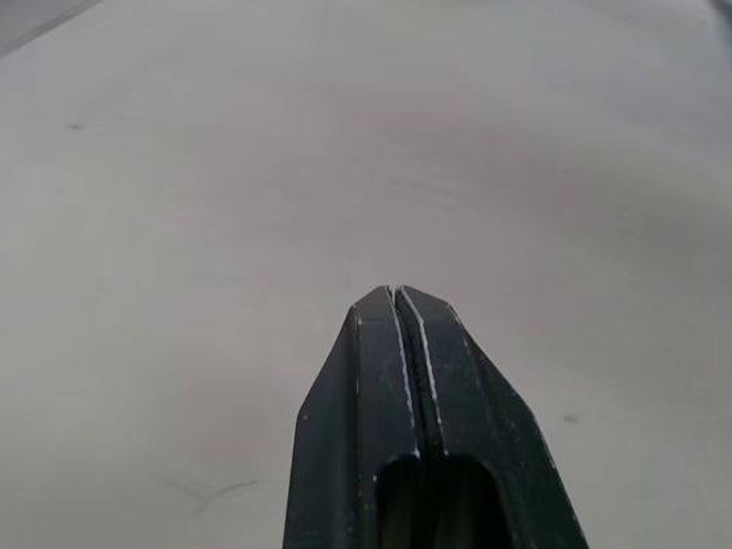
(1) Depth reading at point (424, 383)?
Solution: 2.6 inches
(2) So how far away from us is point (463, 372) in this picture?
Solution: 2.7 inches
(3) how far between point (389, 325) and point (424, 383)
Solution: 0.4 inches
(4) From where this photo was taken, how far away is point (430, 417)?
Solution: 2.5 inches
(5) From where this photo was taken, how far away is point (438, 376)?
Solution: 2.6 inches
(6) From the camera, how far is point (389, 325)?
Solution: 2.9 inches
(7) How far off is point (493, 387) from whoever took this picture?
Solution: 2.7 inches
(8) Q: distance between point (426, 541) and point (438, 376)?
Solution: 0.8 inches
